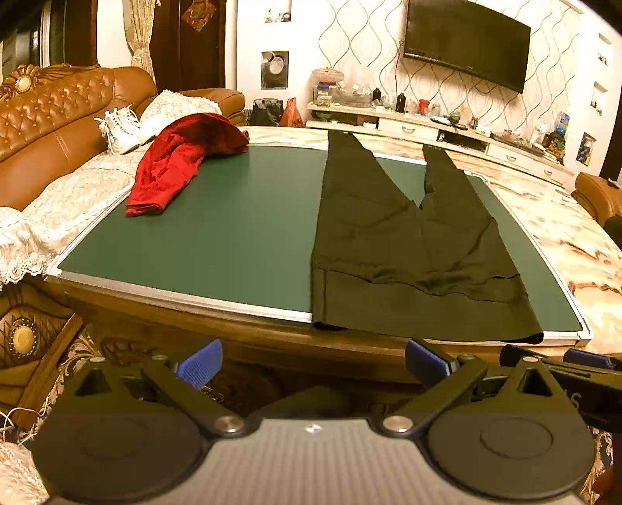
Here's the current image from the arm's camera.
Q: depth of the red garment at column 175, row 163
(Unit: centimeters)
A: 54.0 cm
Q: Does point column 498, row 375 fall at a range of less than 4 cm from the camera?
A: No
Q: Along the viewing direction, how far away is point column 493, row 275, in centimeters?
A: 35.1 cm
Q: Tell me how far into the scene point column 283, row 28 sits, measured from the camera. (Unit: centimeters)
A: 188.6 cm
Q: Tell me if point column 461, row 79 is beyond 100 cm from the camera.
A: Yes
